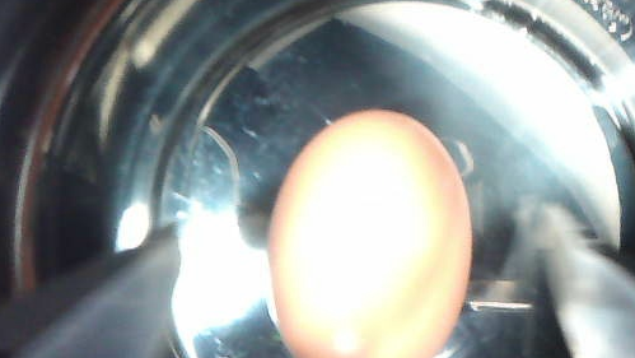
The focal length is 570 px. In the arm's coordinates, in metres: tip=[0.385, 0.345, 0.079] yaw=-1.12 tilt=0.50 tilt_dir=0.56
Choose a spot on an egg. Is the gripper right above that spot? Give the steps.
Egg: at (370, 246)
Where the gripper would land: (370, 234)
Offset right in the image ≈ 0.001 m
Offset up in the image ≈ 0.000 m
Image right, in the arm's axes = (cos(yaw), sin(yaw)) = (cos(-1.12), sin(-1.12)) = (0.436, -0.900)
Image up, in the arm's axes = (-sin(yaw), cos(yaw)) = (0.900, 0.436)
Move = offset right × image right + offset up × image up = 0.001 × (0.436, -0.900) + 0.000 × (0.900, 0.436) = (0.000, -0.001) m
New position = tip + move = (0.385, 0.345) + (0.000, -0.001) = (0.385, 0.344) m
Distance to move = √(0.000² + (-0.001)²) = 0.001 m
Lined up (within 0.02 m)? 0.001 < 0.02, so yes
